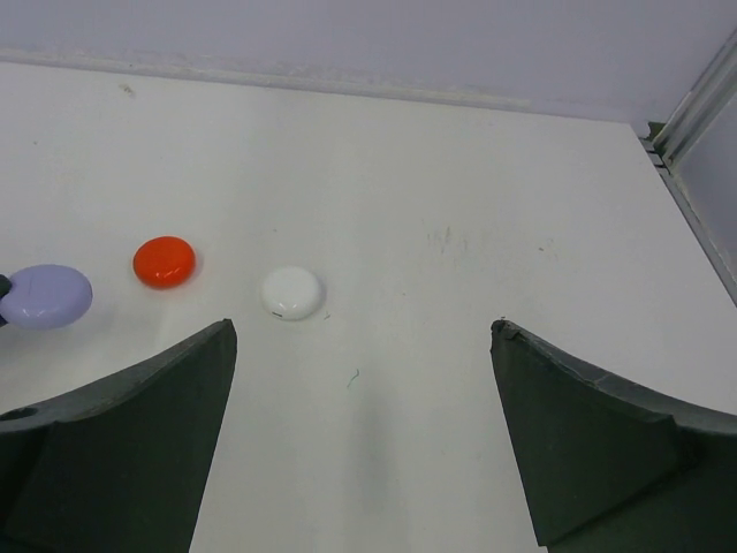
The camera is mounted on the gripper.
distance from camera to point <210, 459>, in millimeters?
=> 125
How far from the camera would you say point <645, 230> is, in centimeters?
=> 47.6
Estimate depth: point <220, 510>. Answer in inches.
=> 11.0
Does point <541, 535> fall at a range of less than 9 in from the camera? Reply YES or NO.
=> YES
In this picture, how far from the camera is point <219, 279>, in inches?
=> 15.1
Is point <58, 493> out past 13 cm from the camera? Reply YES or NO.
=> NO
